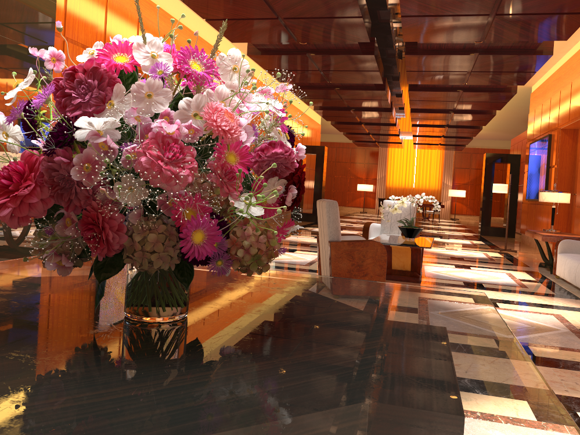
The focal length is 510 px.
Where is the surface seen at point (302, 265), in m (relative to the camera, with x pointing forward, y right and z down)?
(7.13, 0.17, 0.66)

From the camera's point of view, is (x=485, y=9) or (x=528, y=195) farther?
(x=528, y=195)

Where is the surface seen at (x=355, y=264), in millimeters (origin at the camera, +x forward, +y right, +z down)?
(4948, 628, 449)

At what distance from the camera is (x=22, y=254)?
564 cm

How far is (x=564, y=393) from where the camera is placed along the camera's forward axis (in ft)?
9.62

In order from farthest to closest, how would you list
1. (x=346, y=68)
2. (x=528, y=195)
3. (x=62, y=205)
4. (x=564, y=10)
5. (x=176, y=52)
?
(x=528, y=195), (x=346, y=68), (x=564, y=10), (x=176, y=52), (x=62, y=205)

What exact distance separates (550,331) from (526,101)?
1320cm

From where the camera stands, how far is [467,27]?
655cm

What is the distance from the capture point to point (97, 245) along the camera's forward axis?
3.20 ft

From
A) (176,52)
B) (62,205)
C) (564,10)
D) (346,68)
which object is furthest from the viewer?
(346,68)

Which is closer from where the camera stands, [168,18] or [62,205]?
[62,205]

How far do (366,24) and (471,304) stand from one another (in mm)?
6142

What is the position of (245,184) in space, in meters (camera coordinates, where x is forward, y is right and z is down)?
(1.30, -0.11, -0.08)

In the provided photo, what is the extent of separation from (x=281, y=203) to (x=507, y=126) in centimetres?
2238

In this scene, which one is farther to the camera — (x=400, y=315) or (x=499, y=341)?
(x=400, y=315)

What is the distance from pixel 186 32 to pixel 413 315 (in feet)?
28.9

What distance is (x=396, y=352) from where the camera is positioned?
1018 mm

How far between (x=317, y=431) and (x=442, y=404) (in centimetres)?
22

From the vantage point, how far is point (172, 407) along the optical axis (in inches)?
28.0

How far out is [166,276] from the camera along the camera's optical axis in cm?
111

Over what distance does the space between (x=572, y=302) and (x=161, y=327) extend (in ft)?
18.8

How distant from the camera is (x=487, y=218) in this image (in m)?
15.5

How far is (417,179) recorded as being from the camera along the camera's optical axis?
89.0 ft
